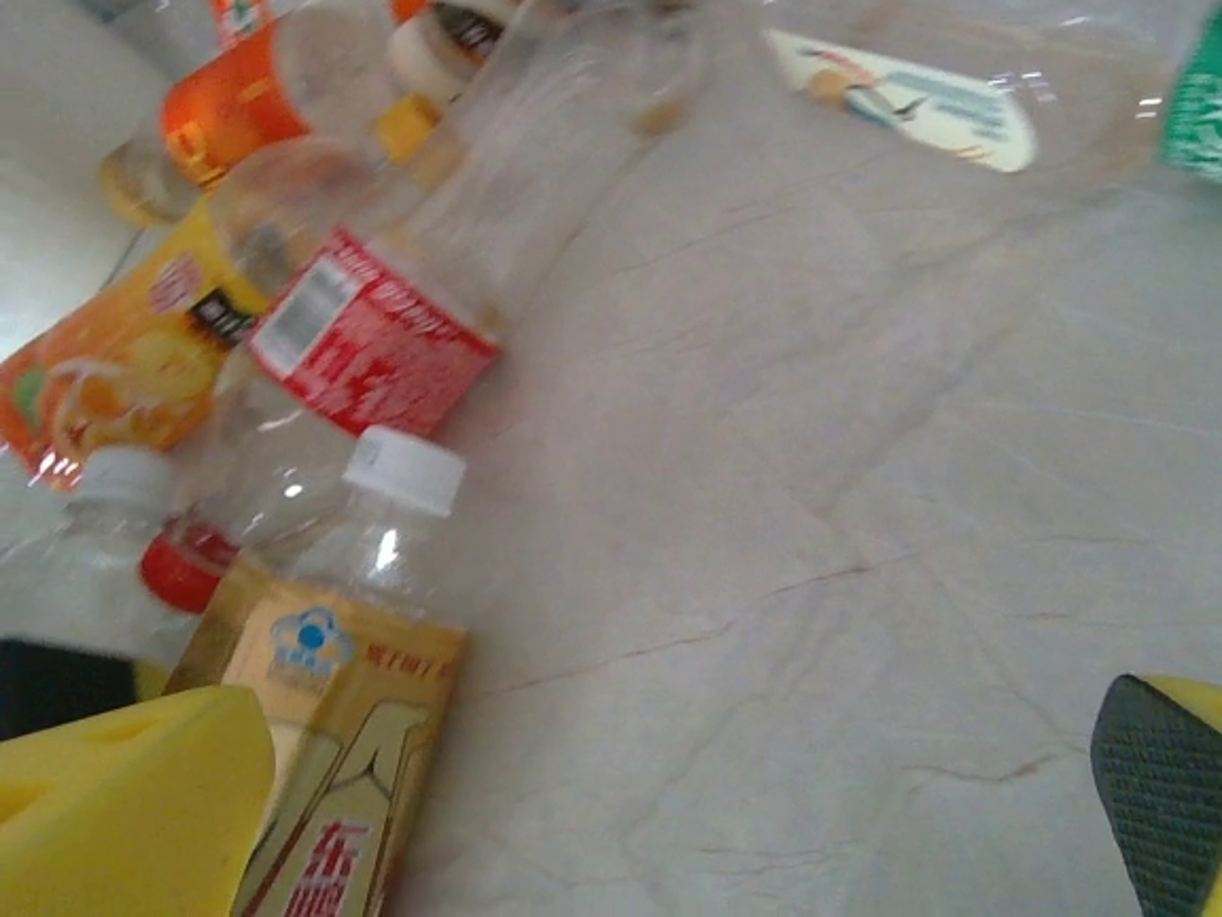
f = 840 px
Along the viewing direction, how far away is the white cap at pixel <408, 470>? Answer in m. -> 0.221
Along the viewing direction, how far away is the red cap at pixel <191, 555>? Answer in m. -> 0.254
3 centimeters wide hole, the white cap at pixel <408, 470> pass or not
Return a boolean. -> True
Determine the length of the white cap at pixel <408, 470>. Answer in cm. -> 2.8
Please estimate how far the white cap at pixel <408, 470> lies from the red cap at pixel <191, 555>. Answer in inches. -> 3.5
